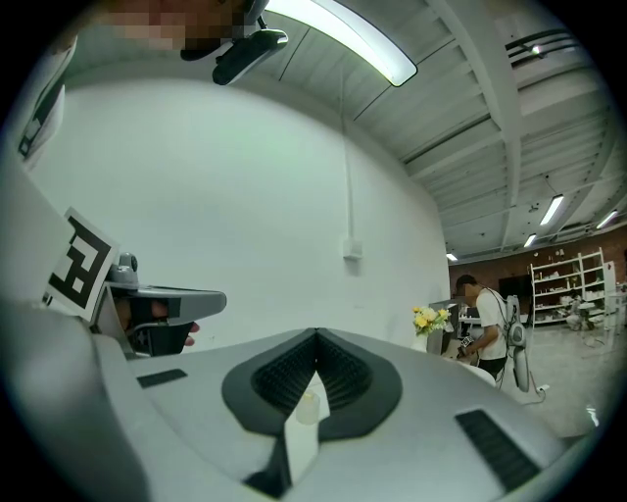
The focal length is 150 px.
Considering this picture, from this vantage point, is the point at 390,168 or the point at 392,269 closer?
the point at 392,269

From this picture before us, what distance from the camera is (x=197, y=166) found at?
1.299ft

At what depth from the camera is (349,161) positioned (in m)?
0.824

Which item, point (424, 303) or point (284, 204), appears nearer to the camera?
point (284, 204)

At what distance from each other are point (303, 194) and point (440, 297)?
1.772 m

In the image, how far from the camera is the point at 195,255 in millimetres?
368

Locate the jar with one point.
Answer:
(308, 406)

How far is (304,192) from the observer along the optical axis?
60.6 cm

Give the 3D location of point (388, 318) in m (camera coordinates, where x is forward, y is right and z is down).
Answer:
(0.754, 0.416, 0.368)

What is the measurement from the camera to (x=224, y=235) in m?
0.423

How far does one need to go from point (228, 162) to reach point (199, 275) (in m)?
0.415

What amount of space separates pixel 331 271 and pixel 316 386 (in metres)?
0.468

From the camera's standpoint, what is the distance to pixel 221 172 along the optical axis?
17.36 inches

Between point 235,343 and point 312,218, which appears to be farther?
point 312,218

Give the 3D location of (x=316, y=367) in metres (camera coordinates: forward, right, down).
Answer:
(0.099, 0.001, 0.089)

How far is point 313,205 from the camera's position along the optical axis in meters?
0.617

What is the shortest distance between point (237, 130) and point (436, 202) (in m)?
2.789

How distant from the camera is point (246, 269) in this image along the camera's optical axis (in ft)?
1.446
